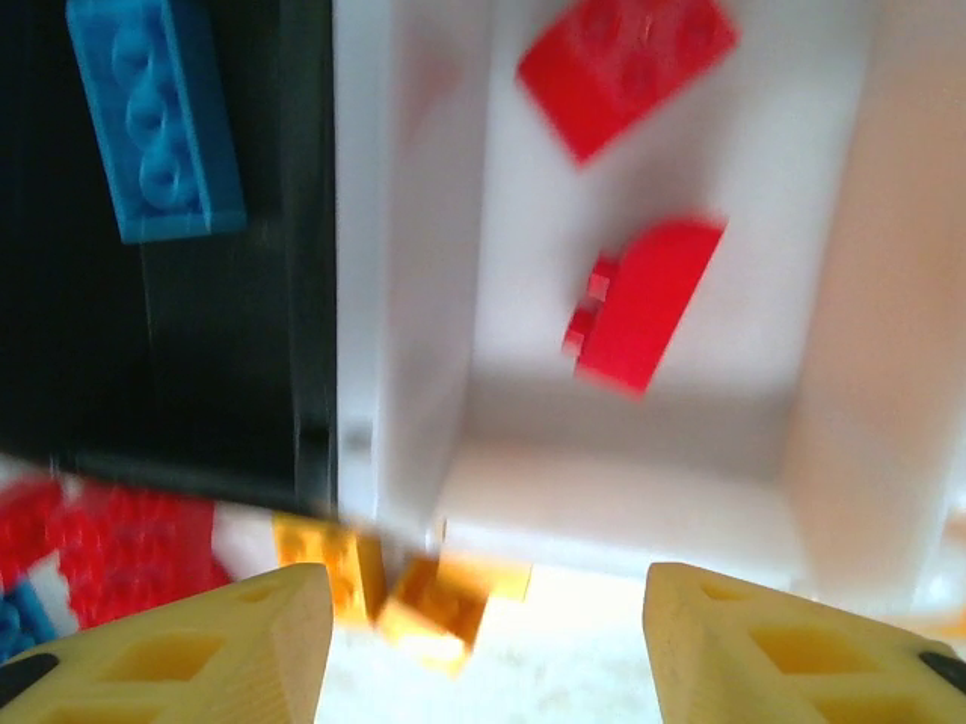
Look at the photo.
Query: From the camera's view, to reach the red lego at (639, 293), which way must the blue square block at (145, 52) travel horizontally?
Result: right
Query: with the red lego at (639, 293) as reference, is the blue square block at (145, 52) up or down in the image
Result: up
